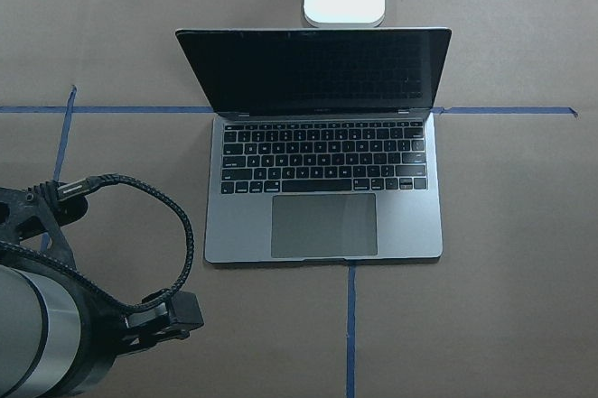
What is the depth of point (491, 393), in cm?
76.3
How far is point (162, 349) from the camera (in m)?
0.780
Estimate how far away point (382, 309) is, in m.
0.798
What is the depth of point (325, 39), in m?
0.933
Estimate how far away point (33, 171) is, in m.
0.860
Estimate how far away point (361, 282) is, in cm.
81.0
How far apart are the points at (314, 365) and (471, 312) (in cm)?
20.5
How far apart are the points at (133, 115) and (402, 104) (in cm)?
37.9
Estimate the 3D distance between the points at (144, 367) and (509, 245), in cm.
48.2
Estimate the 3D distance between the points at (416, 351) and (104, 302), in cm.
44.9
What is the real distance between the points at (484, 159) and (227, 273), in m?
0.378
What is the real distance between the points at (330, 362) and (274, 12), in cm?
52.0
